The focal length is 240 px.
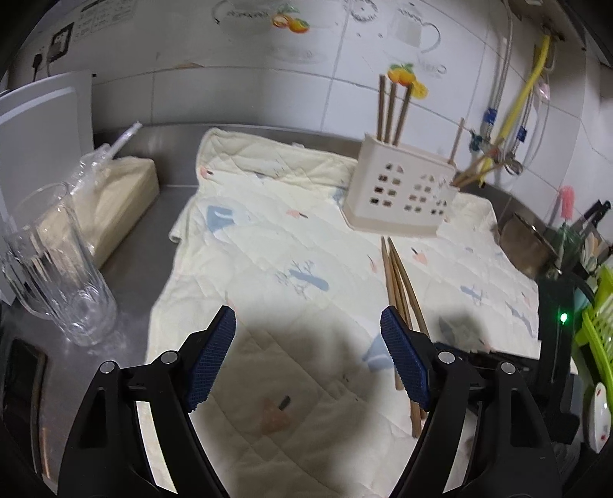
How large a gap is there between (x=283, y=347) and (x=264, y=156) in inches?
11.77

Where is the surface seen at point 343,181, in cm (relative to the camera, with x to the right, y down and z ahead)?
(6.2, -12.0, 41.7)

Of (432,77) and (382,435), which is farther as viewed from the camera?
(432,77)

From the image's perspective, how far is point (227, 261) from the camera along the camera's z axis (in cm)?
25.3

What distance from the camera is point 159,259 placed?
0.248m

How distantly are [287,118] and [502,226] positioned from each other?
70.2cm

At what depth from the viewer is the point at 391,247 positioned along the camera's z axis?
34.0 cm

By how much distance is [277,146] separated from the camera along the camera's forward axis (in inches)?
14.25

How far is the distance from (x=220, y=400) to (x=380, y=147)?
32.7 cm

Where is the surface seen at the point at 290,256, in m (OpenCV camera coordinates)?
(-0.022, 0.010, 0.284)

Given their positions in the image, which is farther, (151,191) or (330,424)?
(151,191)

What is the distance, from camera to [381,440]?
0.435 feet

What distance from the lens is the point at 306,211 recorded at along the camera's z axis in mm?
370

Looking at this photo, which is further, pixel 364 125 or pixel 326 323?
pixel 364 125

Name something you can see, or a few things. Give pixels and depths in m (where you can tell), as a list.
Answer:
- bagged pale block [115,207]: 0.228 m
- metal pot [525,241]
- white board [42,126]
- loose chopsticks [399,284]: 0.278 m
- green rack [602,330]
- clear glass [54,264]

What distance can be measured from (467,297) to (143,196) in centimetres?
51.2

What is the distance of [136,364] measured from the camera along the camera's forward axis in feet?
0.475

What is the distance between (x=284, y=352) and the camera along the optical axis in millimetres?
186
